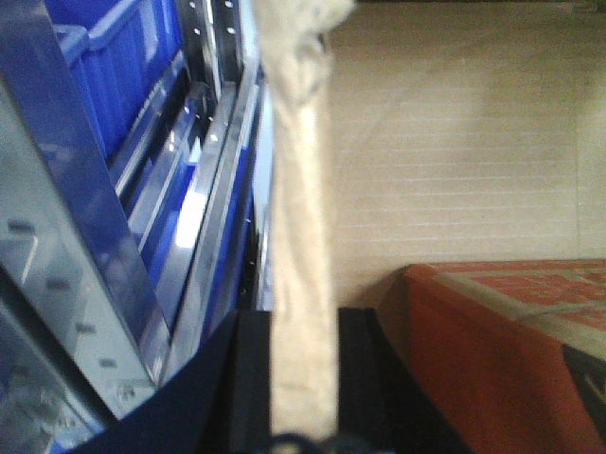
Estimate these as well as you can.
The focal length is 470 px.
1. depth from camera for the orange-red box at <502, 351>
166 millimetres.
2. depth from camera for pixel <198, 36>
908 millimetres.
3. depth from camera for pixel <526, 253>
266 millimetres.
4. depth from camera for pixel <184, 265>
499 millimetres.
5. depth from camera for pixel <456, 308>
212 millimetres.
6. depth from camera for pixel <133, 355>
338 millimetres.
